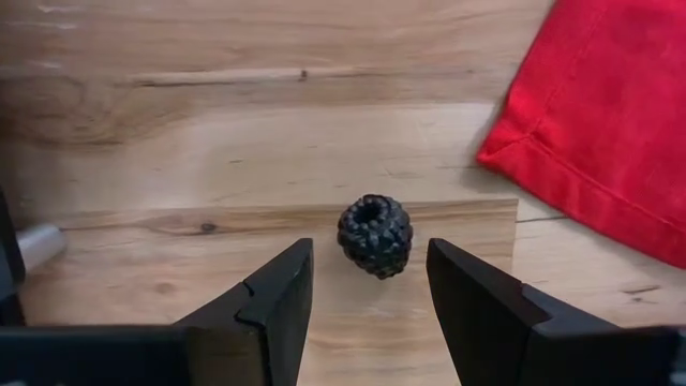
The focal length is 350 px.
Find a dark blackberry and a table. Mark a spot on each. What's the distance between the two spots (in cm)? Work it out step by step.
Dark blackberry: pixel (375, 235), depth ≈ 10.3 cm
Table: pixel (215, 139), depth ≈ 11.3 cm
Difference in the image plane ≈ 5.9 cm
Depth difference = 11.3 - 10.3 = 1.0 cm
Total distance = √(difference in the image plane² + depth difference²) = √(5.9² + 1.0²) = 6.0 cm
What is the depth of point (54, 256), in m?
0.122
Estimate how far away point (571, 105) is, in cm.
10.8
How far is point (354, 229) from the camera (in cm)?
10.4
